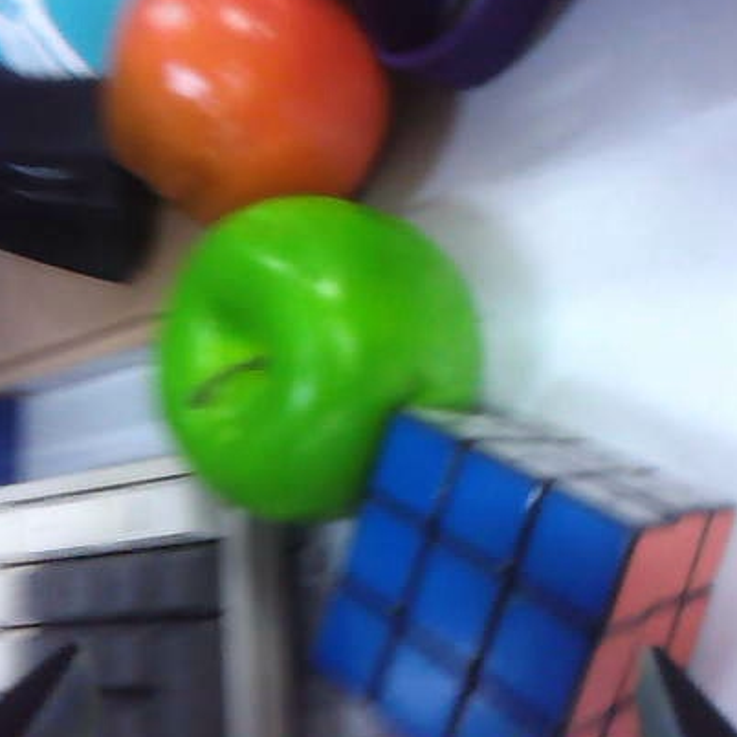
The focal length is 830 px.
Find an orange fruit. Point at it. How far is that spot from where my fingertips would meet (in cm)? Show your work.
Where the fingertips would meet: pixel (359, 658), depth: about 9.5 cm
Orange fruit: pixel (244, 77), depth: about 20.5 cm
Forward = object depth - fingertip depth = 20.5 - 9.5 = 11.0 cm
Right of the fingertips: about -3.9 cm
Down from the fingertips: about -9.9 cm
Distance = sqrt(forward^2 + right^2 + down^2) = sqrt(11.0^2 + (-3.9)^2 + (-9.9)^2) = 15.3 cm
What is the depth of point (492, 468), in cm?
15.7
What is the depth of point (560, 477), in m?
0.154
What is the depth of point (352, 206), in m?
0.209
